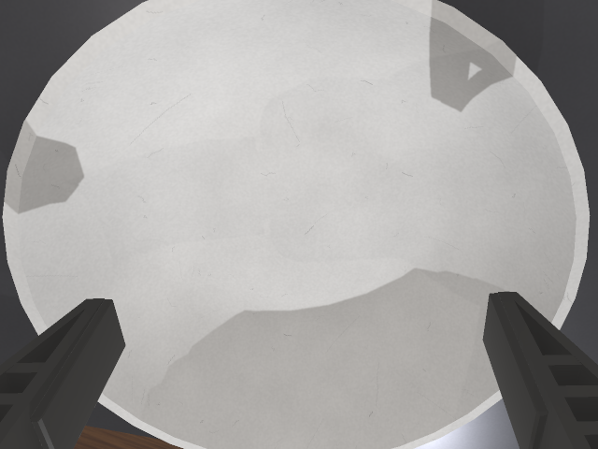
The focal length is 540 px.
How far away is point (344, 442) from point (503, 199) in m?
0.084

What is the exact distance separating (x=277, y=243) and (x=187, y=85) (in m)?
0.051

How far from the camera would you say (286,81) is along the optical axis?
13.0 cm

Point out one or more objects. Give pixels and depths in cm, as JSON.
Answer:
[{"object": "bowl", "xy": [296, 215], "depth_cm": 15.0}]

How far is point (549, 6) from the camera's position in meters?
0.126

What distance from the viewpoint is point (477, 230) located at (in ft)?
0.468

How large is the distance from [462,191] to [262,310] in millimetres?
70

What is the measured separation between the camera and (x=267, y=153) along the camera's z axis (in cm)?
14.2

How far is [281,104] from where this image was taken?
0.135 m

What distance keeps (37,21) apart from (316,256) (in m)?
0.091

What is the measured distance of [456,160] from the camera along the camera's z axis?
135mm

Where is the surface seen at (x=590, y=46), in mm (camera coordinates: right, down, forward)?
(73, -45, 130)

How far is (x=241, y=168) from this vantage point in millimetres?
144

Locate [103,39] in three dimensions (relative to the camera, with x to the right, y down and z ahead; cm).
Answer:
(-3.6, -3.4, 10.1)

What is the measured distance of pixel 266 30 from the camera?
0.113 m

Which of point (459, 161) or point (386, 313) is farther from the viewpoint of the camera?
point (386, 313)
